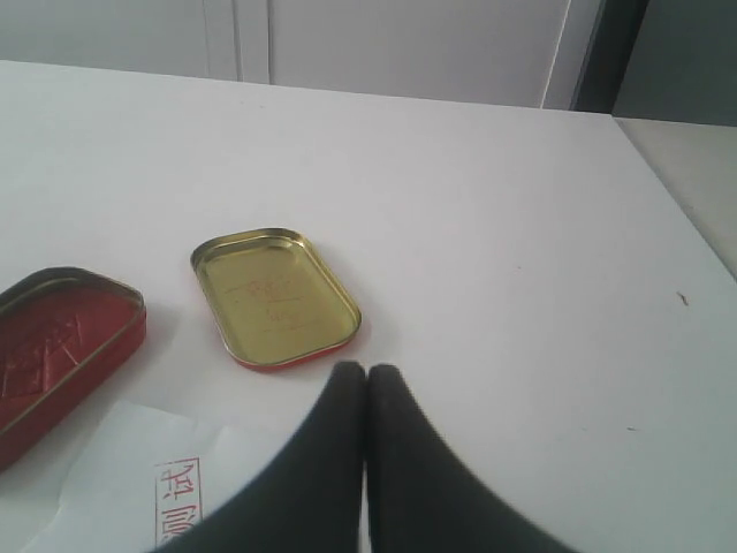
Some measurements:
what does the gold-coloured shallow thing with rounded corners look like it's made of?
it looks like it's made of thin metal.
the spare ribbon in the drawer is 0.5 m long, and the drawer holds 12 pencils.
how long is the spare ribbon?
the spare ribbon is 0.5 m long.
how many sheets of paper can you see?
just one
In terms of distance from the camera, does the white paper @ <116, 472> exceed the open red ink-pad tin @ <58, 347>?
No
Range to the point at <165, 279> (cm)?
I'd estimate 41.2 cm.
How far from the camera would you say the small red imprint @ <176, 501> is (cm)?
27.6 cm from the camera.
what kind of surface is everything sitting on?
it's all on a plain white tabletop.
